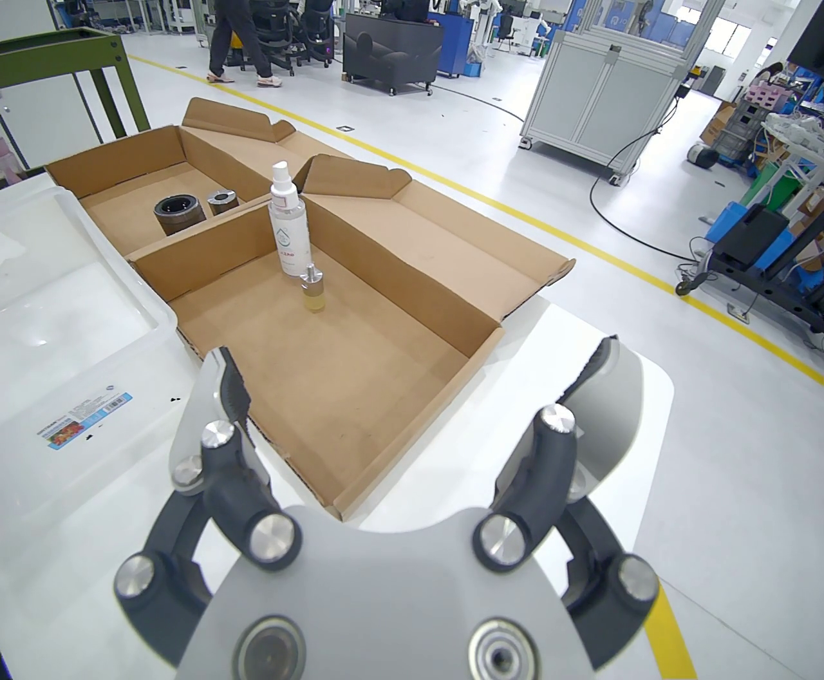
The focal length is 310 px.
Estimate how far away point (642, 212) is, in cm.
201.5
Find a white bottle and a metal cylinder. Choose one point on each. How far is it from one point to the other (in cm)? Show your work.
White bottle: pixel (287, 211), depth ≈ 32.9 cm
Metal cylinder: pixel (178, 211), depth ≈ 35.1 cm
Difference in the image plane ≈ 13.7 cm
Depth difference = 35.1 − 32.9 = 2.2 cm
Total distance = √(difference in the image plane² + depth difference²) = √(13.7² + 2.2²) = 13.9 cm
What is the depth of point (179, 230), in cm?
36.0
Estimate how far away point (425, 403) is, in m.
0.310
